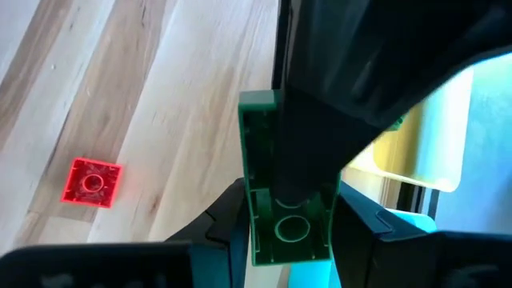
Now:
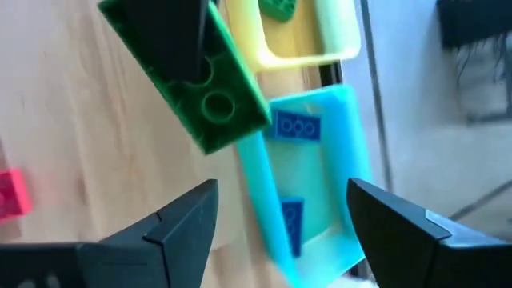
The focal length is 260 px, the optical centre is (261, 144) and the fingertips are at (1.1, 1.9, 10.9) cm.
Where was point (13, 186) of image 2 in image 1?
[116, 178]
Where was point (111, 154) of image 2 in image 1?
[192, 185]
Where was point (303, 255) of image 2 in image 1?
out of view
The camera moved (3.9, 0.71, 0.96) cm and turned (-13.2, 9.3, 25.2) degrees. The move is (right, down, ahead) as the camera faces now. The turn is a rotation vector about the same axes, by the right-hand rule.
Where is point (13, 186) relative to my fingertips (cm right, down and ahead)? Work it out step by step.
Same point in image 1: (116, 178)
Lens distortion: small
With the camera's turn undone = (116, 178) rotated by (13.2, -9.3, -25.2) degrees = (80, 192)
Shift in x = 80 - 13 = 67 px
Pixels from centre = 80 - 261 = -181 px
Depth = (focal length * move right - pixels from centre * move ahead) / shift = (260 * 3.9 - (-181) * 0.96) / 67 = (1014 - (-173.76)) / 67 = 1187.76 / 67 = 17.7 cm
Right of the camera: about -17.1 cm
Down from the camera: about 2.8 cm
From the fingertips = (right, down, depth) - fingertips = (-17.1, 2.8, 17.7) - (1.1, 1.9, 10.9) = (-18.2, 0.9, 6.8) cm
Between the fingers? no
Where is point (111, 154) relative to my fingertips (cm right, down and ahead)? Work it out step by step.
Same point in image 1: (192, 185)
Lens distortion: small
With the camera's turn undone = (192, 185) rotated by (13.2, -9.3, -25.2) degrees = (160, 163)
Shift in x = 160 - 111 = 49 px
Pixels from centre = 160 - 261 = -101 px
Depth = (focal length * move right - pixels from centre * move ahead) / shift = (260 * 3.9 - (-101) * 0.96) / 49 = (1014 - (-96.96)) / 49 = 1110.96 / 49 = 22.7 cm
Right of the camera = (x - centre x) * depth / focal length = (111 - 261) * 22.7 / 260 = -13.1 cm
Down from the camera = (y - centre y) * depth / focal length = (154 - 144) * 22.7 / 260 = 0.9 cm
From the fingertips = (right, down, depth) - fingertips = (-13.1, 0.9, 22.7) - (1.1, 1.9, 10.9) = (-14.2, -1.0, 11.8) cm
Between the fingers? no
